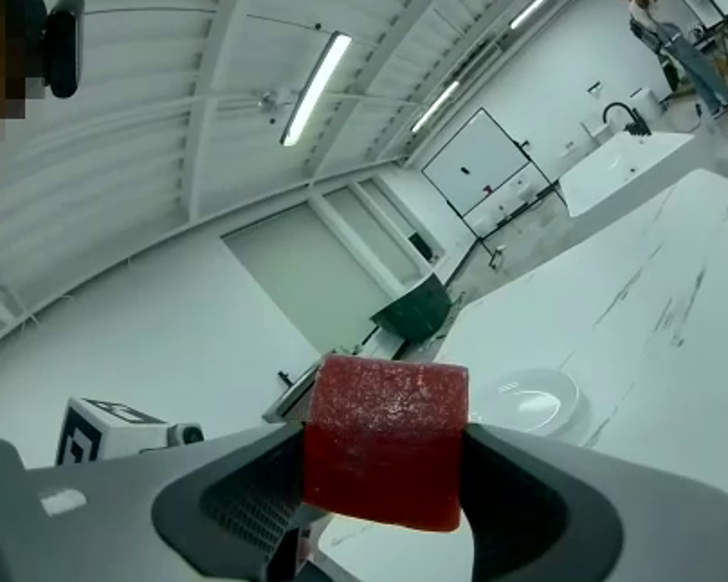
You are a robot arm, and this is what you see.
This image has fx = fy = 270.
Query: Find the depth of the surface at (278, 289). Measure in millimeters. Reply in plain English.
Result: From the lens, the surface at (278, 289) is about 3268 millimeters away.
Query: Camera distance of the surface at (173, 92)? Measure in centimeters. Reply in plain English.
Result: The distance between the lens and the surface at (173, 92) is 149.1 centimeters.
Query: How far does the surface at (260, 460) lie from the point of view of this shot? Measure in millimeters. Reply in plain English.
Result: The surface at (260, 460) sits 71 millimeters from the camera.
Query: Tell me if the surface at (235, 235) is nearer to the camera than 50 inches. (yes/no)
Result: no
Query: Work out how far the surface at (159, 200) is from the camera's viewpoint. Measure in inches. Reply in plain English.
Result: In camera coordinates, the surface at (159, 200) has a depth of 88.3 inches.
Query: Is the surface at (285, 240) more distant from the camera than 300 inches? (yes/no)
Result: no
